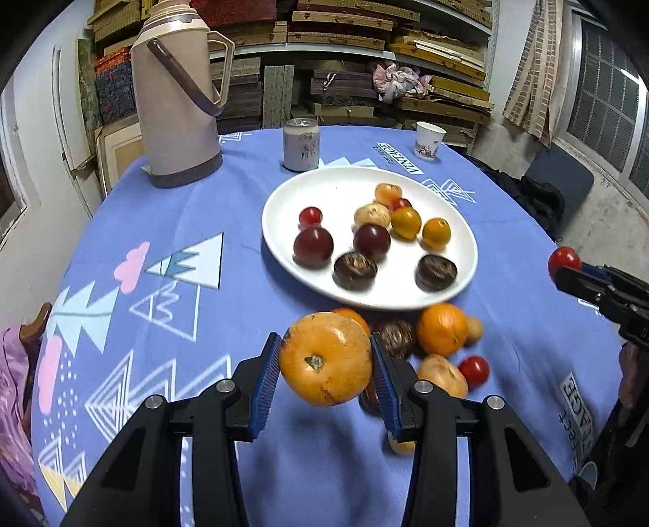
1. Which is farther away in this picture, point (207,343) or point (445,361)?
My answer is point (207,343).
2. how far is point (256,294) from point (514,352) in real life
A rough figure will do.
Approximately 28 centimeters.
3. What's the distance to point (514,352) from the camera position? A rough figure will do.
It's about 20 centimeters away.
